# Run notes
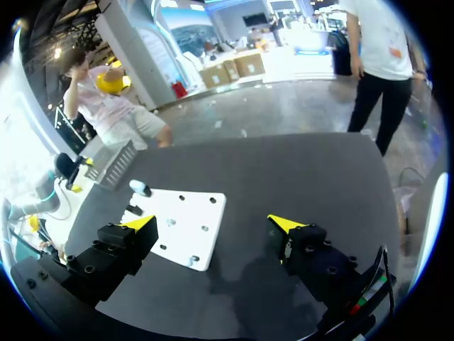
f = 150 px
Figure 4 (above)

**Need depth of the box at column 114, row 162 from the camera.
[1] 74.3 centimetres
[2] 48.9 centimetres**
2

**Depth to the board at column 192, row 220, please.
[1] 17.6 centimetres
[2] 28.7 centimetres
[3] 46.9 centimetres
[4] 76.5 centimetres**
2

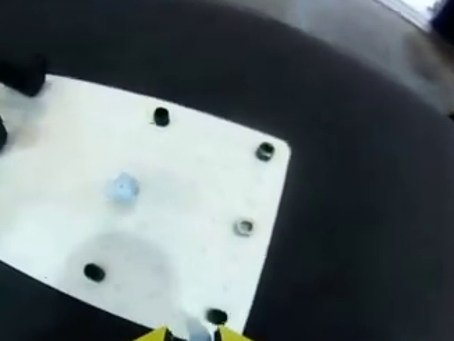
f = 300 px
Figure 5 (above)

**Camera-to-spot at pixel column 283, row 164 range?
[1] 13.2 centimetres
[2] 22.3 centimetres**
2

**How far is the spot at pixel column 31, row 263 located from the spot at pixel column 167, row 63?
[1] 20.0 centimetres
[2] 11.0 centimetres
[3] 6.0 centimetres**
1

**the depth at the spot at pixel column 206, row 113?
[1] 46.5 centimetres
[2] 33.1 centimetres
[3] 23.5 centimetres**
3

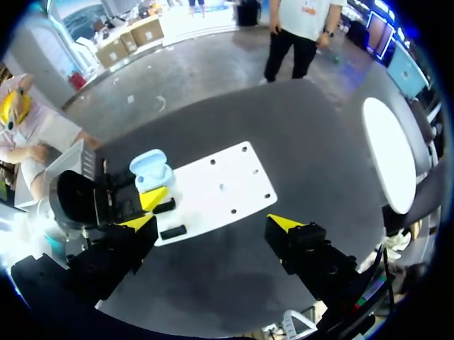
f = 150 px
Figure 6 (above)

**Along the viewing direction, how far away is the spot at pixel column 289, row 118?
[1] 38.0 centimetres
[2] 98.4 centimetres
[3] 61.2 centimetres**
1

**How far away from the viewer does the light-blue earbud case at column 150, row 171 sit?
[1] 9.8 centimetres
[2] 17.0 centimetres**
2

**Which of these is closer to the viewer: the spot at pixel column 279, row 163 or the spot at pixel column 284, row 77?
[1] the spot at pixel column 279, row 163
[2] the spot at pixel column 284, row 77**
1

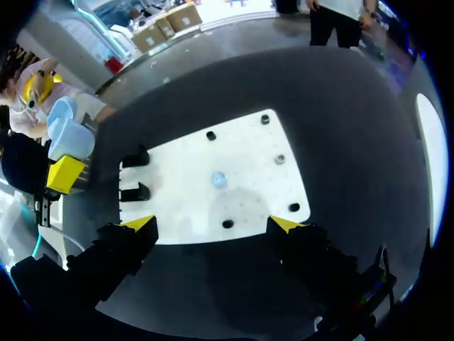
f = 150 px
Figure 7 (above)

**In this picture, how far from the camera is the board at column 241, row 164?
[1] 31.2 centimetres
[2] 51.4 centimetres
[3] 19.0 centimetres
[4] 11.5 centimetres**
3

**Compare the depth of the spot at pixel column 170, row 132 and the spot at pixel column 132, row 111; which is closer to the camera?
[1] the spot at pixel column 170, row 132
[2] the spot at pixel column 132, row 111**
1

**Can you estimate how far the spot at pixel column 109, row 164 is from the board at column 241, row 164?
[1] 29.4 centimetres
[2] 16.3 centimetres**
1

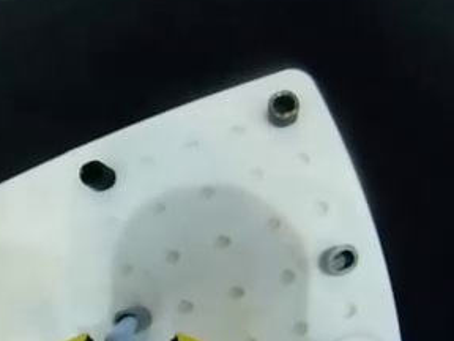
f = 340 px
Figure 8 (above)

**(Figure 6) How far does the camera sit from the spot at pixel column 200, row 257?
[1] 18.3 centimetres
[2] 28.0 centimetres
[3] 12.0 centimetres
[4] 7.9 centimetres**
2

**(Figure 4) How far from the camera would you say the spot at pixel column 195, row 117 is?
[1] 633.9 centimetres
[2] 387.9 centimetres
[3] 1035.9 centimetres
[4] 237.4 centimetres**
4

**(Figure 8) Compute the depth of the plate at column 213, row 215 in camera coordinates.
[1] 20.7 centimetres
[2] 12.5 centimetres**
2

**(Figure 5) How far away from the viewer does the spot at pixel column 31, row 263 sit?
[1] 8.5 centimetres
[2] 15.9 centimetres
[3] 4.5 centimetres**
2

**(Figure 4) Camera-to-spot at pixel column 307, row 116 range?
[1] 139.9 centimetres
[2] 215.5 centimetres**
1

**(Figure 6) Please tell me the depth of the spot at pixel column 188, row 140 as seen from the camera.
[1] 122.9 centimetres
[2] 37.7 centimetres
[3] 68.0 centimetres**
2

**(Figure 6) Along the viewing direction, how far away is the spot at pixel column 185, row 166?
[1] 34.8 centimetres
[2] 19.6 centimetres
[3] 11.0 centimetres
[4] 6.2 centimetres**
1

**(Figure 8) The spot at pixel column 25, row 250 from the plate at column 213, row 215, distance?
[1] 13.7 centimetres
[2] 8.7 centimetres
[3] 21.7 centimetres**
2

